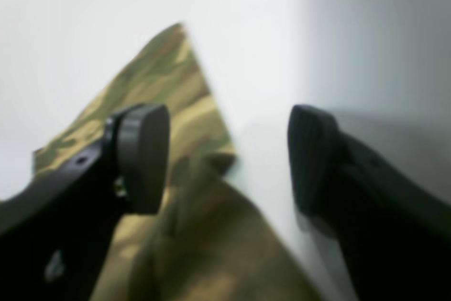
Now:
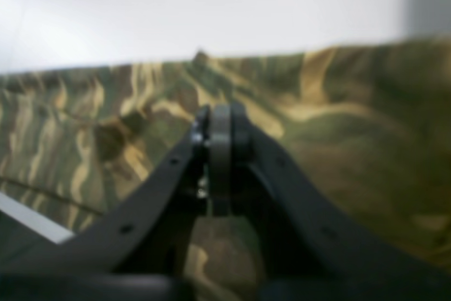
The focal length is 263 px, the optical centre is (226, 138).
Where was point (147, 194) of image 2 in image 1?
on the gripper
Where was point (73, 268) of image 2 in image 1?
on the gripper
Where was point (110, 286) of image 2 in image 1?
on the gripper
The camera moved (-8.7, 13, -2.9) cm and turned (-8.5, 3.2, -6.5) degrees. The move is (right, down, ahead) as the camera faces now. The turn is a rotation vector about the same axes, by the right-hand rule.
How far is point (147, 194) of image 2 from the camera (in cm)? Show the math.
In image 1: it moves with the camera, so can't triangulate
Depth by eye ≈ 7.1 cm
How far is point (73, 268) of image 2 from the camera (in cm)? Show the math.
In image 1: it moves with the camera, so can't triangulate
Depth by eye ≈ 4.9 cm
